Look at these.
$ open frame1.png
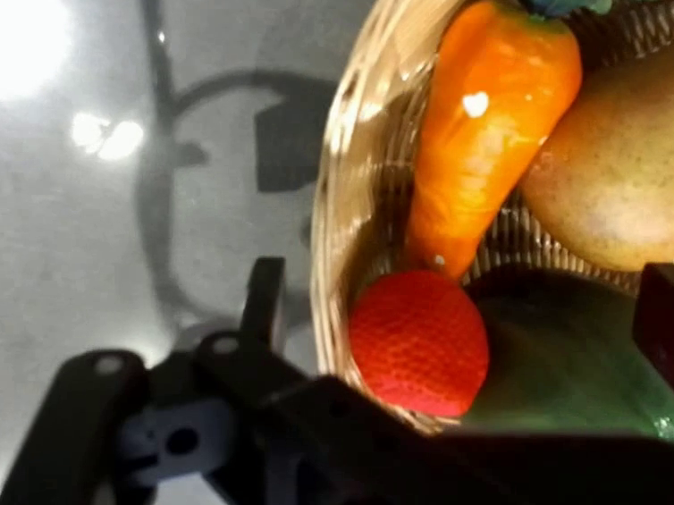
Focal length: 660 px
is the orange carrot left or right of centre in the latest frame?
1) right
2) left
1) right
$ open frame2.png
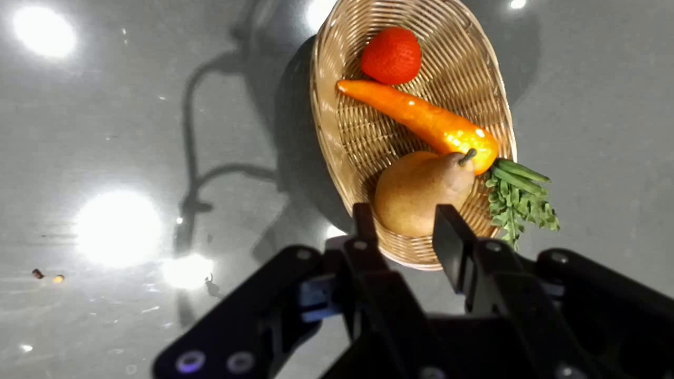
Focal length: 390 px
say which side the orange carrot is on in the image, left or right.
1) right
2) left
1) right
